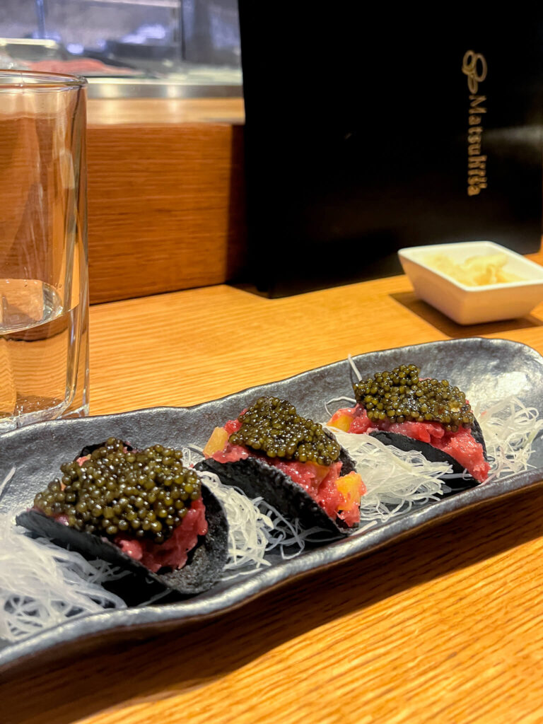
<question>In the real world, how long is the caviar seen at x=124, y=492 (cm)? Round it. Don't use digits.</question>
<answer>Five centimetres</answer>
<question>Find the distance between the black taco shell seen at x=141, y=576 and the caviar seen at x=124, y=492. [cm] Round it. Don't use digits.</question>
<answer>Three centimetres</answer>
